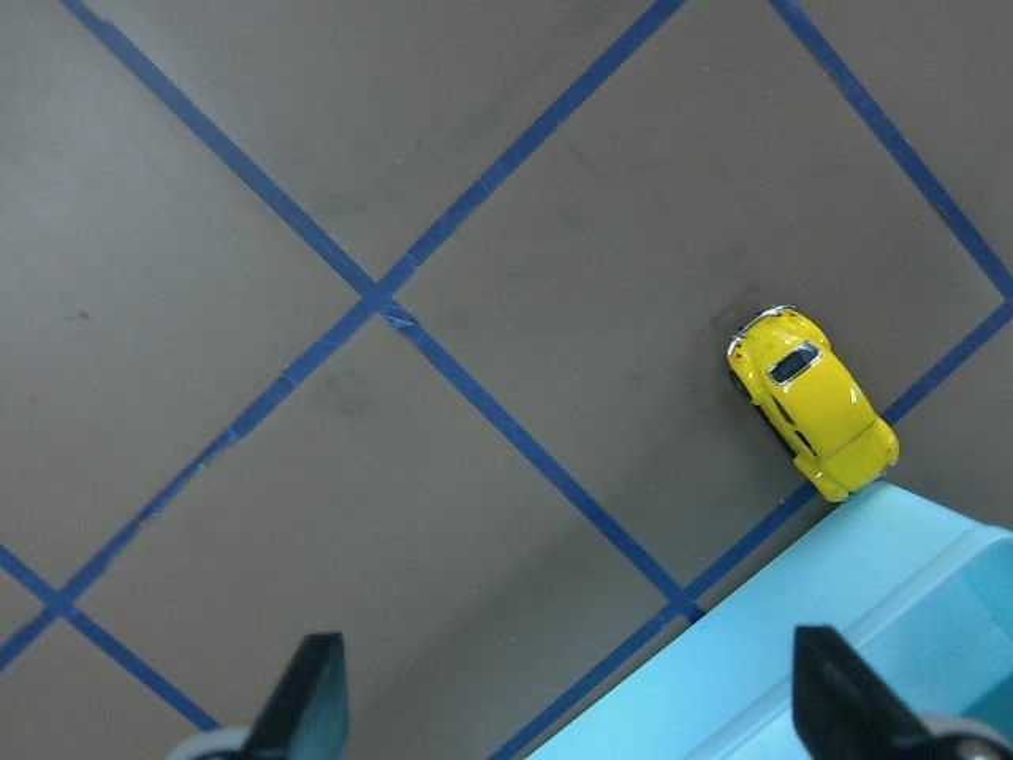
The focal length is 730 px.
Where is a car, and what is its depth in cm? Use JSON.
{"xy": [782, 363], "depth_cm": 35.4}
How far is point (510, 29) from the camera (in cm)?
34.5
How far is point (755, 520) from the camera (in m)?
0.401
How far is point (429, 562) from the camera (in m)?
0.397
